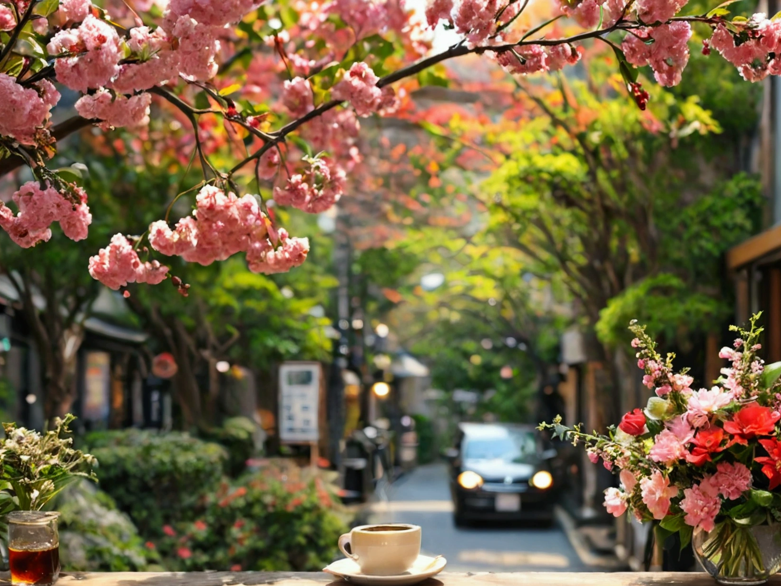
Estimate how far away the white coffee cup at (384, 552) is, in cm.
264.3
